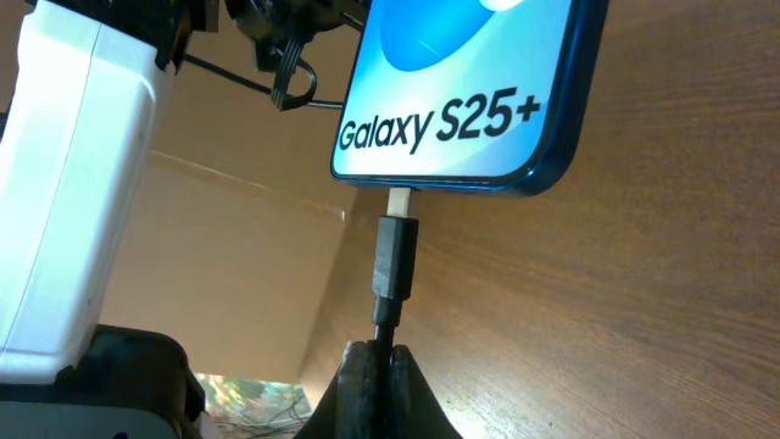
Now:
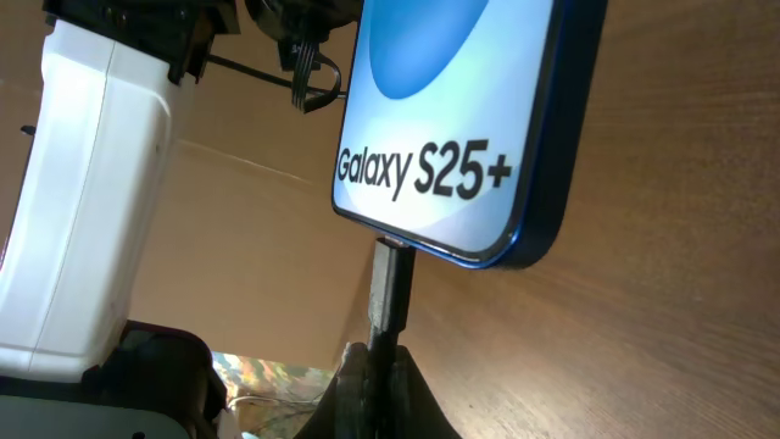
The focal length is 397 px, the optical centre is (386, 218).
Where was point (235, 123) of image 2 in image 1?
[196, 130]
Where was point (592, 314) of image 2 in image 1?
[563, 301]
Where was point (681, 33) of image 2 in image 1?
[628, 48]
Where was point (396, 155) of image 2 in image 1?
moved
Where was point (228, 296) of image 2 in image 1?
[187, 310]
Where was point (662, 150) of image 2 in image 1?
[618, 149]
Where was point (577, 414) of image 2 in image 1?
[553, 395]
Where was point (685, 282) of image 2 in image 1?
[645, 264]
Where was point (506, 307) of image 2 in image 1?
[479, 303]
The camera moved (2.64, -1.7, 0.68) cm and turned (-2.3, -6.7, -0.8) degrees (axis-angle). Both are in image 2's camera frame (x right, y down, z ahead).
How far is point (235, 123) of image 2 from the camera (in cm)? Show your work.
Match in image 1: (196, 130)
Lens distortion: small
Without the rotation = (196, 130) rotated by (2.3, 6.7, 0.8) degrees = (250, 115)
Disparity in x = 250 - 235 = 15 px
Pixels from centre = 250 - 386 = -136 px
Depth = (focal length * move right - pixels from centre * move ahead) / disparity = (397 * 2.64 - (-136) * 0.68) / 15 = (1048.08 - (-92.48)) / 15 = 1140.56 / 15 = 76.0 cm
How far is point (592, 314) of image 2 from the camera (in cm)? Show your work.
Match in image 1: (563, 301)
Lens distortion: small
Without the rotation = (563, 301) rotated by (2.3, 6.7, 0.8) degrees = (619, 292)
Disparity in x = 619 - 592 = 27 px
Pixels from centre = 619 - 386 = 233 px
Depth = (focal length * move right - pixels from centre * move ahead) / disparity = (397 * 2.64 - 233 * 0.68) / 27 = (1048.08 - 158.44) / 27 = 889.64 / 27 = 32.9 cm
